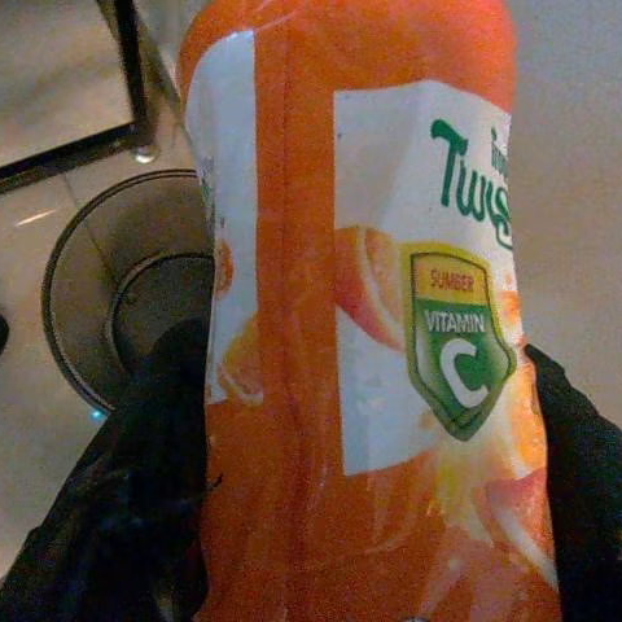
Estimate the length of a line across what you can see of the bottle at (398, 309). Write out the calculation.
True span ≈ 4.1 cm
Opposite edges: (214, 316), (519, 305)
Span in pixels = √((519 − 214)² + (316 − 305)²) = 305 px
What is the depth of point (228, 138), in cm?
7.1
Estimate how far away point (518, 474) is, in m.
0.066
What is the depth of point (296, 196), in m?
0.066
